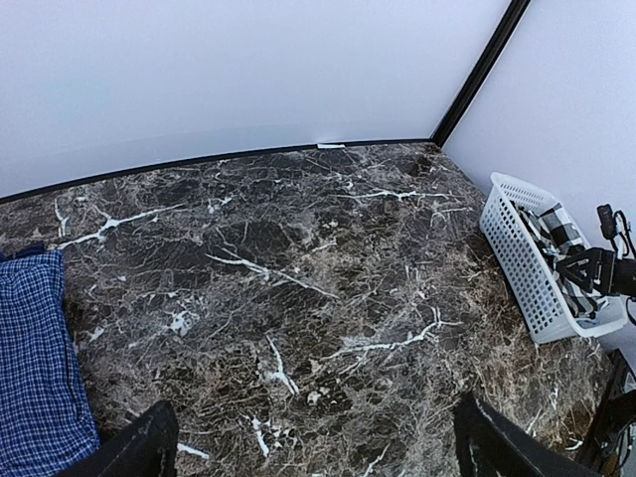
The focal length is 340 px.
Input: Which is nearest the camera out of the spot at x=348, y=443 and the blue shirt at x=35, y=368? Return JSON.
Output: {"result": "blue shirt at x=35, y=368"}
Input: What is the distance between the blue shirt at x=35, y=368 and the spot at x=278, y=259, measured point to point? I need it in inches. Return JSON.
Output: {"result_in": 11.9}
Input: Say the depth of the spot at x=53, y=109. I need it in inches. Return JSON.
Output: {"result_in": 12.8}
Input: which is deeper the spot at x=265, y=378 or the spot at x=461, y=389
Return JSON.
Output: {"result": "spot at x=461, y=389"}
